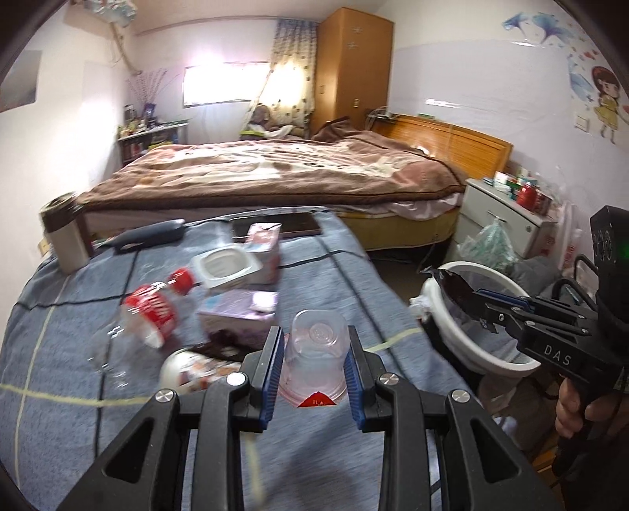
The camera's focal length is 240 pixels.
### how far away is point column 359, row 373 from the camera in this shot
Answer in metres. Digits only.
0.084

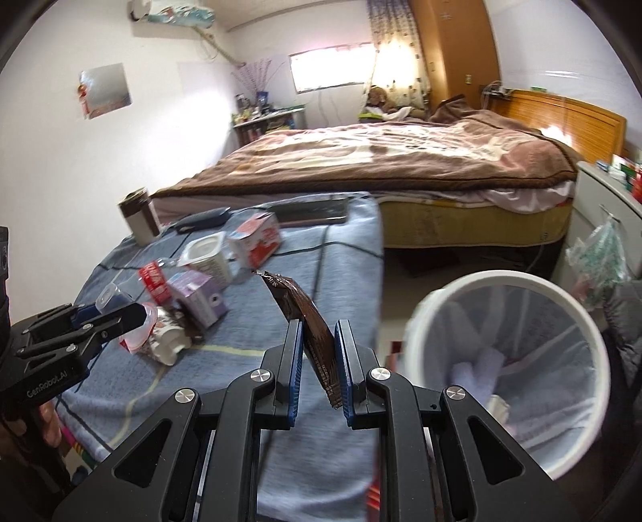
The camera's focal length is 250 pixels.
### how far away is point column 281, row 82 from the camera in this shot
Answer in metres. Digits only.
2.290

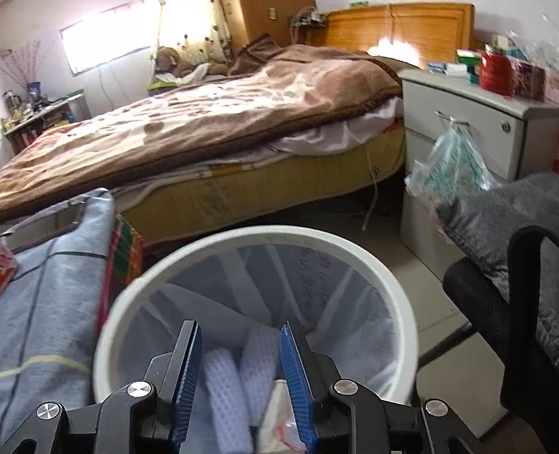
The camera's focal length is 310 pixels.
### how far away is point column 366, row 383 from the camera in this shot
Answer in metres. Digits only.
0.223

